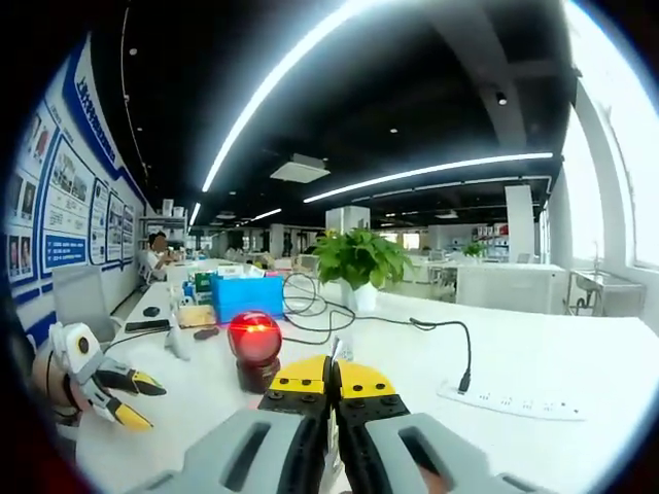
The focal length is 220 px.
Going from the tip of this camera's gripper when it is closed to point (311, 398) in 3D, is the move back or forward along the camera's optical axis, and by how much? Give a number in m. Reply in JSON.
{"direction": "back", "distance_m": 0.062}

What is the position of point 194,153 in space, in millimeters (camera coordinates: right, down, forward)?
(-2790, -1883, 3082)

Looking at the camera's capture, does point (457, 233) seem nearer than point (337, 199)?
Yes

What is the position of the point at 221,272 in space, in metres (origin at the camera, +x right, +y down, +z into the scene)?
(-0.345, 0.052, 0.556)

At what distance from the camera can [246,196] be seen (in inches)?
208.47

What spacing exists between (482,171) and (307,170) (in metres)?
3.550

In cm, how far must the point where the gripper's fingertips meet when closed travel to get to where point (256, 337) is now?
24.1

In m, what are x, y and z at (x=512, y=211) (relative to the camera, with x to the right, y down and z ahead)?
(3.818, -0.957, 3.765)

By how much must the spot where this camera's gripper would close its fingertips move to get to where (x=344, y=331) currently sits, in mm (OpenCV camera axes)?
(-6, 167, 469)

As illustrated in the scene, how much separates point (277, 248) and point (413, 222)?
10.984 feet

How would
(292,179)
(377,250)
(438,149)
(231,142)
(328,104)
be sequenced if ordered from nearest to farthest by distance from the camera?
(377,250), (328,104), (231,142), (438,149), (292,179)

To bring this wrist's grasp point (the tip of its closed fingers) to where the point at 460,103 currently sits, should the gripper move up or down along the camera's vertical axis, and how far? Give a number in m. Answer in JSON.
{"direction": "up", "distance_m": 1.926}

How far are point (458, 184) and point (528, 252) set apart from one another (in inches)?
86.96

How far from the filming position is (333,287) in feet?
4.055

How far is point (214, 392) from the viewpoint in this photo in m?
0.268

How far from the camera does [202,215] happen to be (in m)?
5.334

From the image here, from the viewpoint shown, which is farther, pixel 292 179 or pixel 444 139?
pixel 292 179

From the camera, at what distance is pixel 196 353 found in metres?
0.383

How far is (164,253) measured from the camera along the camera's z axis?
251.1 centimetres

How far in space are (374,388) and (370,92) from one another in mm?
2782

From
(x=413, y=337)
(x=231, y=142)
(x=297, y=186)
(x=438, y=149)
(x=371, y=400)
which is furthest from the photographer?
(x=297, y=186)

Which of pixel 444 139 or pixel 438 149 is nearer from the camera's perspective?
pixel 444 139

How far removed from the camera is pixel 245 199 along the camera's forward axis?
17.632ft

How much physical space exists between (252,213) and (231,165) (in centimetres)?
175.0

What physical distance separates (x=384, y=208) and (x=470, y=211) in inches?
86.98

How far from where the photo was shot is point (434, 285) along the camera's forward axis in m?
3.869

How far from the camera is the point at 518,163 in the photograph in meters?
2.935
